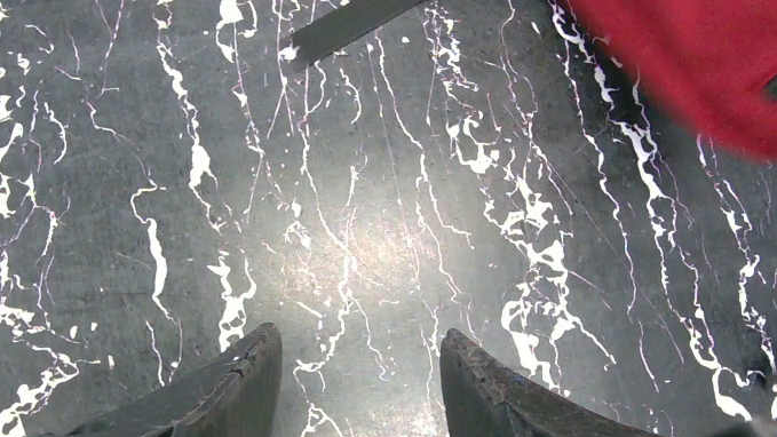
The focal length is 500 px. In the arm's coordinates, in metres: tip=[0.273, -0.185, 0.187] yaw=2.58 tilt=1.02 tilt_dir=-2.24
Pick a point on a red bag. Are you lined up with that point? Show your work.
Red bag: pixel (747, 63)
Spot straight below the gripper: (317, 343)
Offset right in the picture: about 0.234 m
Offset up in the picture: about 0.157 m
Picture right, in the arm's axes = (cos(yaw), sin(yaw)) = (cos(2.58), sin(2.58)) = (-0.846, 0.533)
Picture up, in the arm's axes = (-sin(yaw), cos(yaw)) = (-0.533, -0.846)
Move = offset right * picture right + offset up * picture up = 0.234 * (-0.846, 0.533) + 0.157 * (-0.533, -0.846) = (-0.282, -0.008) m
New position = tip + move = (0.273, -0.185) + (-0.282, -0.008) = (-0.009, -0.193) m
Length of the move = sqrt((-0.282)^2 + (-0.008)^2) = 0.282 m
Lined up (within 0.02 m)? 0.282 >= 0.02, so no
